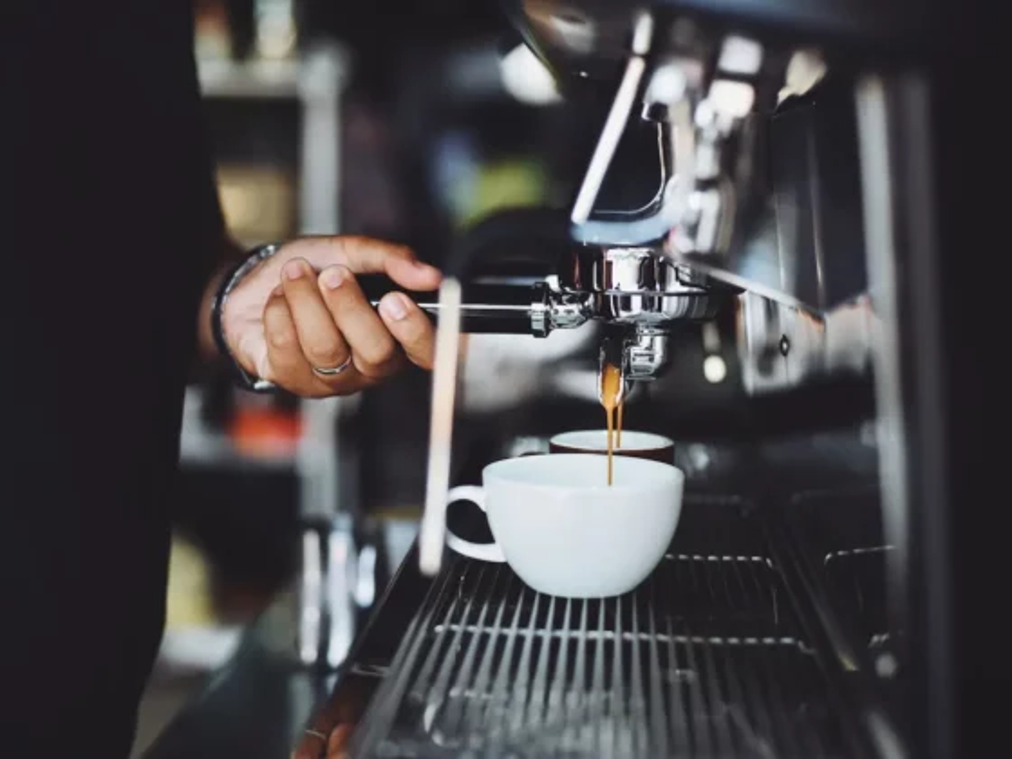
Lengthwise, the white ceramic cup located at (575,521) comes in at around ten centimetres.
